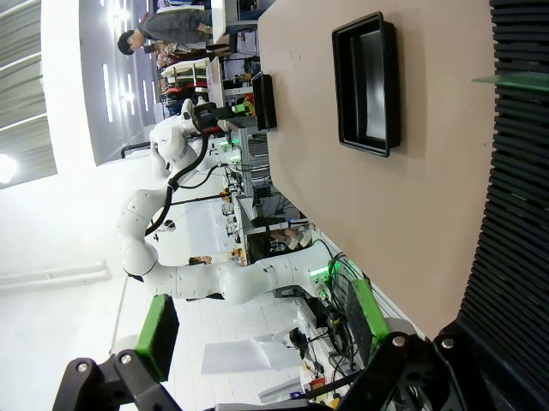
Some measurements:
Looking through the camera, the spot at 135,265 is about 0.93 m away.
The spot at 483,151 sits 0.26 m from the camera.
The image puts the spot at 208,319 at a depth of 3.37 m.
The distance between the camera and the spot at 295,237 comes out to 3.15 m.
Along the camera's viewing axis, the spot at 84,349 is 2.87 m out.
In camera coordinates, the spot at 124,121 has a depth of 5.01 m.
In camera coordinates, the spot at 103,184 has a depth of 3.71 m.
